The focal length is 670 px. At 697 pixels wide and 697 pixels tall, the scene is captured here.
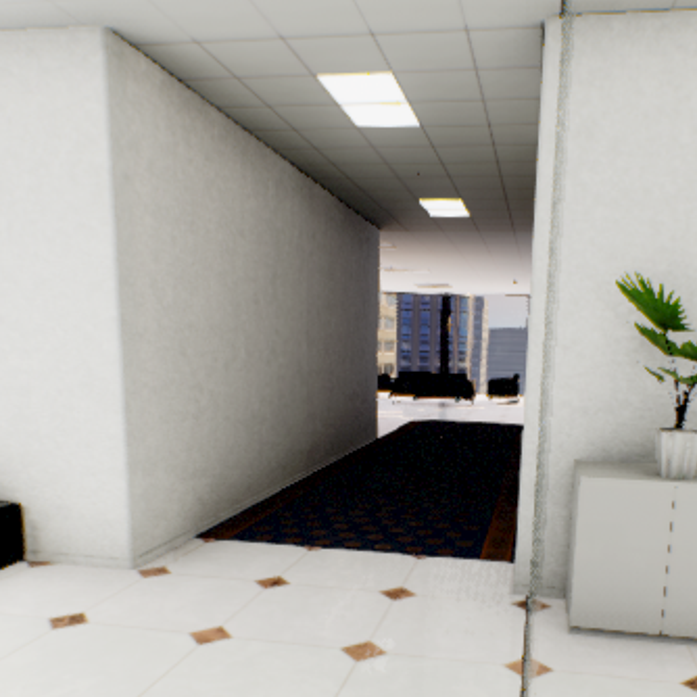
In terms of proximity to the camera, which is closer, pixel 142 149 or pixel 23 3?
pixel 23 3

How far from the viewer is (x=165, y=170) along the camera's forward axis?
15.1 feet

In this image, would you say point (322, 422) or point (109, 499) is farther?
point (322, 422)

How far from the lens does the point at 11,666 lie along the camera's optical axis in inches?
111

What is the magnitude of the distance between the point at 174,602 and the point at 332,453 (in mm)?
4450

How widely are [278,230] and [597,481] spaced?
4.16 m

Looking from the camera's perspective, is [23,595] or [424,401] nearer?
[23,595]

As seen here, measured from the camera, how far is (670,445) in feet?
9.63

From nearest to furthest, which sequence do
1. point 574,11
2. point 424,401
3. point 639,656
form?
point 639,656 < point 574,11 < point 424,401

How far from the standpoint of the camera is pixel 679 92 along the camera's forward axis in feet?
11.1

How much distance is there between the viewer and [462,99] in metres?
4.74

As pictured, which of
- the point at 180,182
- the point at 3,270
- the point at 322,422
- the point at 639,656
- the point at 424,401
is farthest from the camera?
the point at 424,401

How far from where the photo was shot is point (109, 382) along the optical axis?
4116 millimetres

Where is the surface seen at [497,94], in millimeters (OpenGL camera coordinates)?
(1001, 1593, -4613)

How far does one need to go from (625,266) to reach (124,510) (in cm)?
318

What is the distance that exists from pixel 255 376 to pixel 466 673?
362 cm

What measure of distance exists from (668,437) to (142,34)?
350cm

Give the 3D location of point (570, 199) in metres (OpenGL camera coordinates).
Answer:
(1.16, 0.74, -3.51)

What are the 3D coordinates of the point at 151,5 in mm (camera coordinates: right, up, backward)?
(-930, 1630, -3810)

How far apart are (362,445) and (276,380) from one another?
3.15m

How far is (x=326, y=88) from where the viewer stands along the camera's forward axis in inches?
186

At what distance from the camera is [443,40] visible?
12.8 ft

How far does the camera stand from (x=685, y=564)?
2.84 metres
